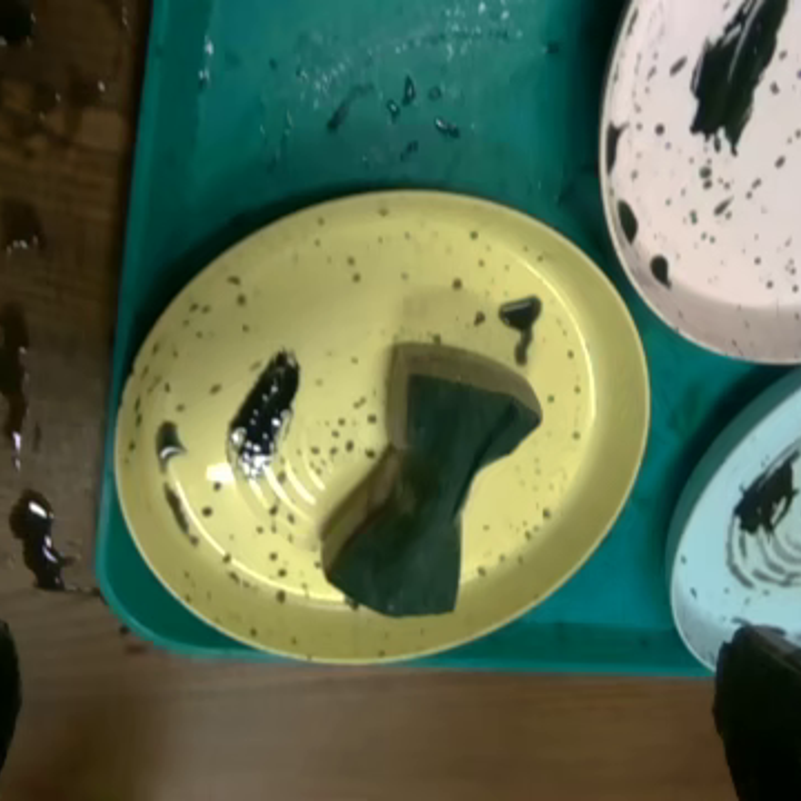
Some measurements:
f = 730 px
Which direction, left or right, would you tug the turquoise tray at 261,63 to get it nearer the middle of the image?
Right
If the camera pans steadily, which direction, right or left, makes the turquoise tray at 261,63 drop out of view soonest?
Right
